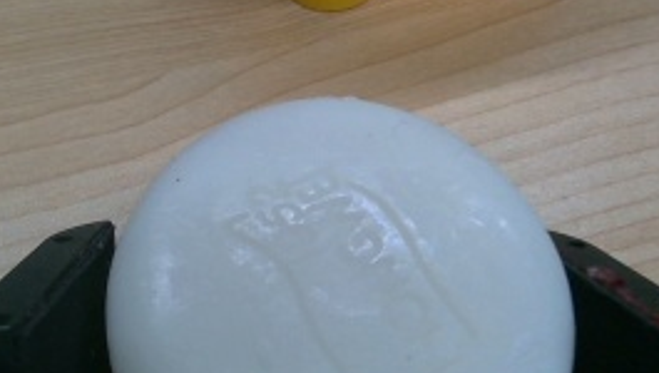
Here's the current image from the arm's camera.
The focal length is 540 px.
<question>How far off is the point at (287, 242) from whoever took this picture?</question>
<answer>The camera is 0.070 metres from the point at (287, 242).</answer>
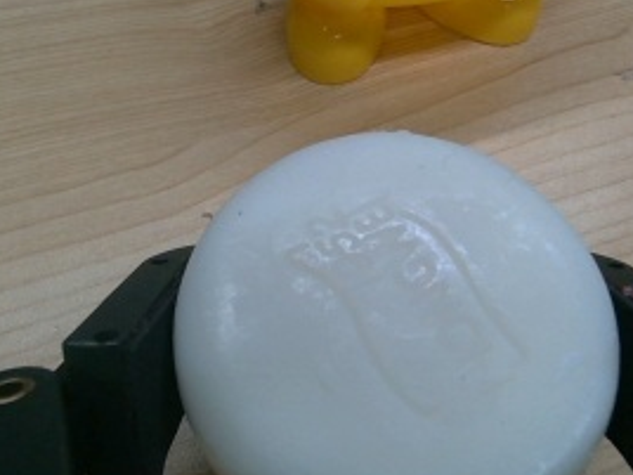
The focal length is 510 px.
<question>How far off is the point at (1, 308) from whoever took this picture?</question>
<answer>The camera is 0.127 metres from the point at (1, 308).</answer>
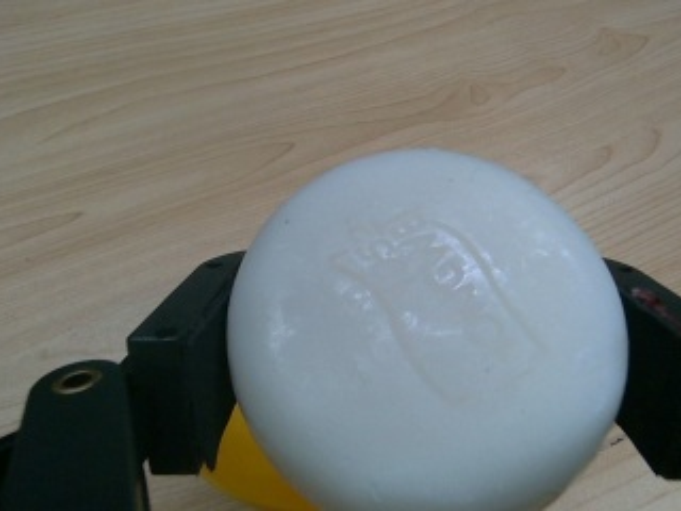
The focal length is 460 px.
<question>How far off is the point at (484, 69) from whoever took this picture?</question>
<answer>The camera is 0.256 metres from the point at (484, 69).</answer>
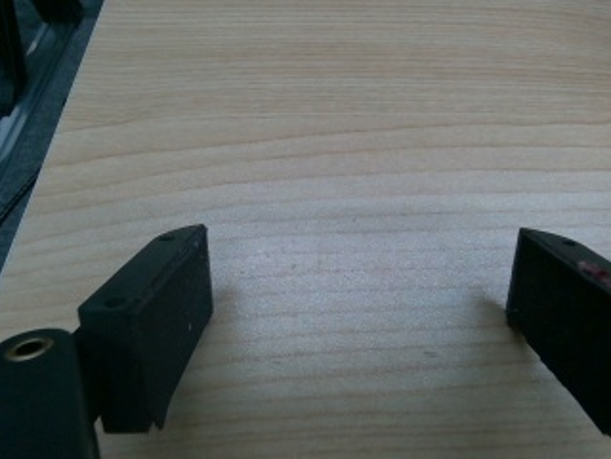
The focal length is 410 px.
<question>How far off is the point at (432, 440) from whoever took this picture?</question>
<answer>The camera is 0.088 metres from the point at (432, 440).</answer>
